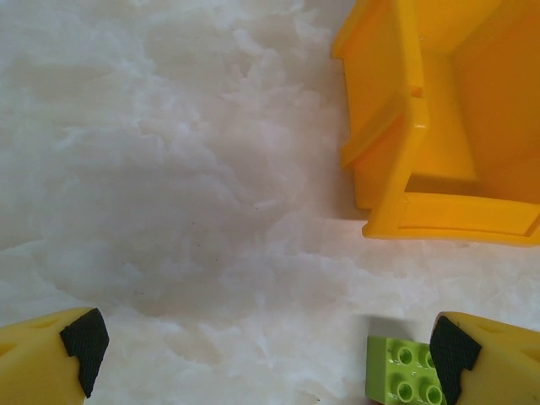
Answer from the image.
As seen in the photo, which lies farther from the camera: the spot at (474, 186) or the spot at (148, 223)? Tell me briefly.
The spot at (474, 186) lies farther out.
I'd like the distance from the camera to the spot at (413, 308). Give it in metres. Tell me briefly.
Roughly 0.202 m from the viewpoint.
Give the range difference of the spot at (476, 182) relative to the spot at (182, 276). Give it in metres. Tell me briefly.
It's 0.063 m deeper.
Estimate the distance between the camera and the spot at (118, 105). Give it in metres. Tell me briefly.
Close to 0.200 m.
What's the depth of the spot at (111, 241) in this frame? Give it in metres. Tell me briefly.
The depth is 0.175 m.
